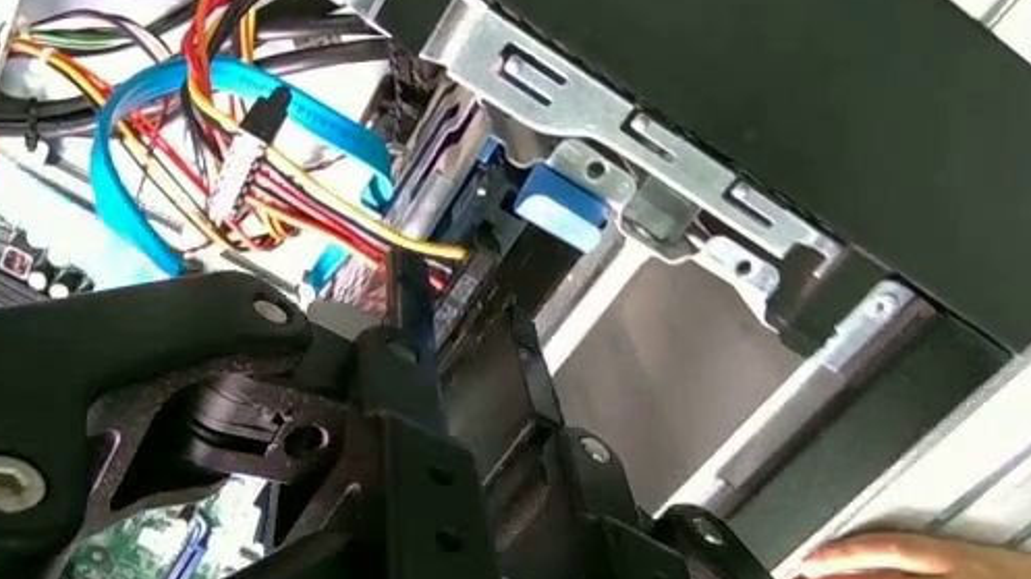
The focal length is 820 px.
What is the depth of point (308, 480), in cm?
11.5
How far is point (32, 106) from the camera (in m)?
0.253
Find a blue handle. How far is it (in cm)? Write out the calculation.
Pixel: (554, 202)
Opposite edges: (523, 185), (601, 229)
Apparent size = sqrt((601 - 523)**2 + (229 - 185)**2) = 90 px
Physical size ~ 1.7 cm
Distance = focal length * physical size / apparent size = 820 * 1.7 / 90 = 15.5 cm
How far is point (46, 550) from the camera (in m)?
0.066
